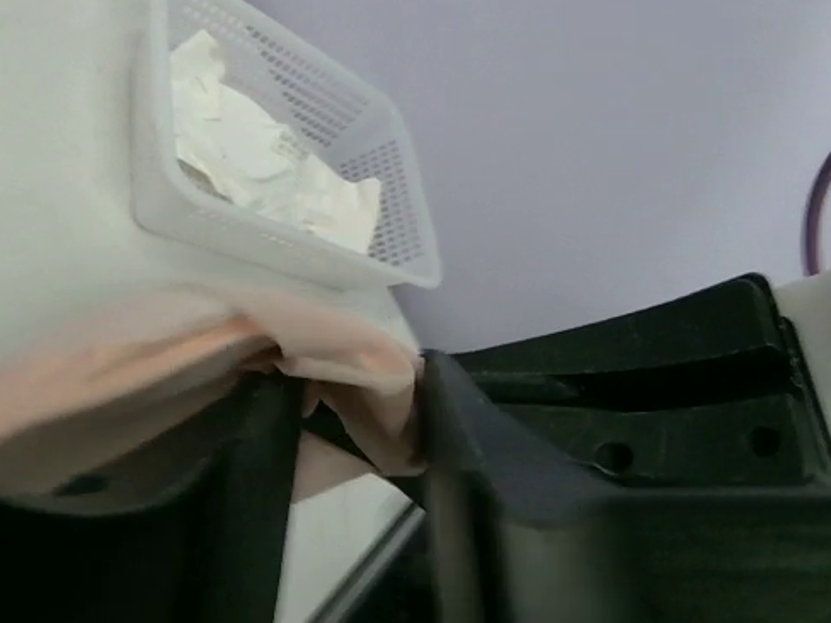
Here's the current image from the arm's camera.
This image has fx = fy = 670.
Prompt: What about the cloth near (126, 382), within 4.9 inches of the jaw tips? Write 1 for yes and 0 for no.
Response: 1

